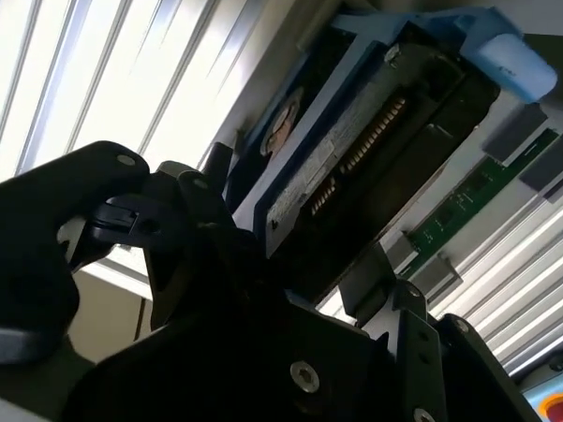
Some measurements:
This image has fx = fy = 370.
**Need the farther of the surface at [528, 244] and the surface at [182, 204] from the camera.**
The surface at [528, 244]

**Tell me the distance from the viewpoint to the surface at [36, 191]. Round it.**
8 centimeters

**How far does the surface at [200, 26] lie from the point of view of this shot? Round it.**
20 centimeters

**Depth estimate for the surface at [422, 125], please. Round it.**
8 centimeters

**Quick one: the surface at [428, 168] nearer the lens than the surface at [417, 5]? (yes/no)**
Yes

